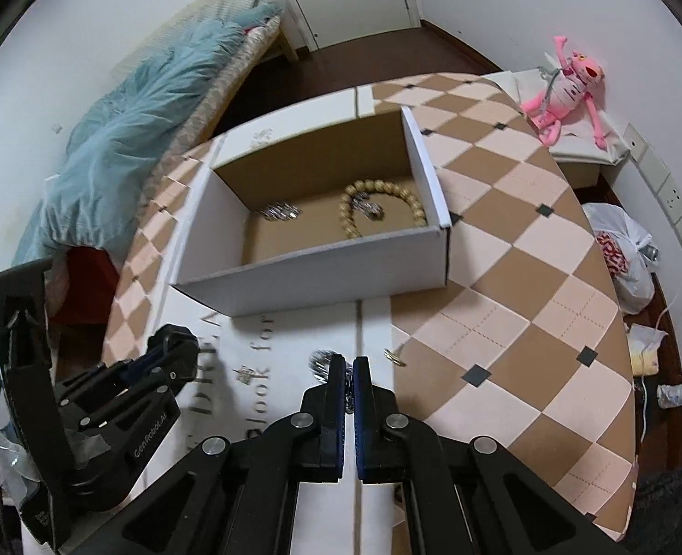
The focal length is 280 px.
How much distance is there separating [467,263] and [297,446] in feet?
0.554

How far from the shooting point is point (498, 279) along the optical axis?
17.8cm

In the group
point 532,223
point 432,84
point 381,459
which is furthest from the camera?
point 432,84

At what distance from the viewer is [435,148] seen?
0.250 m

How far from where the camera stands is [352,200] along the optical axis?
24.2 centimetres

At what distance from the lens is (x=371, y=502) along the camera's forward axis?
0.138 metres

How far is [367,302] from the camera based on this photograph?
0.662ft

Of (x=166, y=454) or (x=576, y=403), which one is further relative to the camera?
(x=166, y=454)

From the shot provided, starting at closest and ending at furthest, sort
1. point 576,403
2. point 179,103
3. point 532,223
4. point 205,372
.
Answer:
point 576,403 → point 532,223 → point 205,372 → point 179,103

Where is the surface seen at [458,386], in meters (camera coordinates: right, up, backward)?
(0.073, -0.067, -0.156)

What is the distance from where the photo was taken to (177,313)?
0.260m

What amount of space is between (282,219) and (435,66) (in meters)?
1.522

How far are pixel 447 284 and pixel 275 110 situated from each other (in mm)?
1557

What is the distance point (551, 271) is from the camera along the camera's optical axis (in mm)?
165

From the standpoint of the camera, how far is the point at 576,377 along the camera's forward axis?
0.129 metres

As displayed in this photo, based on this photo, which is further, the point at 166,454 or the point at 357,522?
the point at 166,454

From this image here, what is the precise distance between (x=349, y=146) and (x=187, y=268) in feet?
0.520

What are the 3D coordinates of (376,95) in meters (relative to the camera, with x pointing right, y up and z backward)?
(0.046, 0.248, -0.328)

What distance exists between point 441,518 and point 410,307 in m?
0.155

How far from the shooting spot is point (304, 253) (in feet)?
0.479

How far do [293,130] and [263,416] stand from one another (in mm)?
336

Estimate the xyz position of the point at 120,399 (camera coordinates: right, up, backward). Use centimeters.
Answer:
(-12.3, -6.5, -11.0)

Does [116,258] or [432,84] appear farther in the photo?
[116,258]
